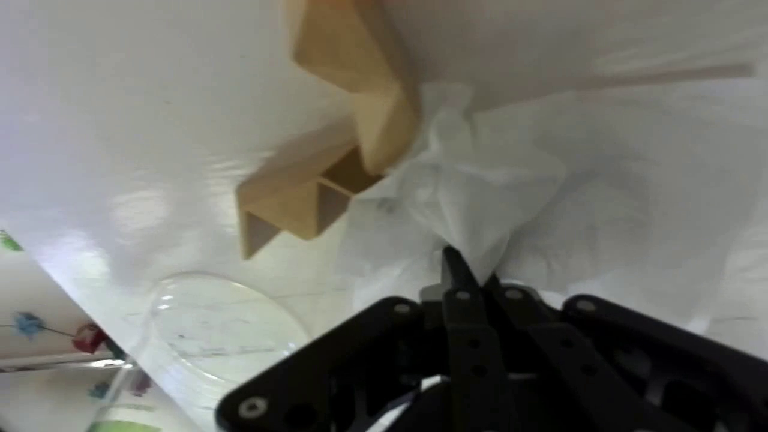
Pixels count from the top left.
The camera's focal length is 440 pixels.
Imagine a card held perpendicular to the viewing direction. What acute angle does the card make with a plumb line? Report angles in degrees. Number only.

51

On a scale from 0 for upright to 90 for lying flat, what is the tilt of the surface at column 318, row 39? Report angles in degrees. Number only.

85

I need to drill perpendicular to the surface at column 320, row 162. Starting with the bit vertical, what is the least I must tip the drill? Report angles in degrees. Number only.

88

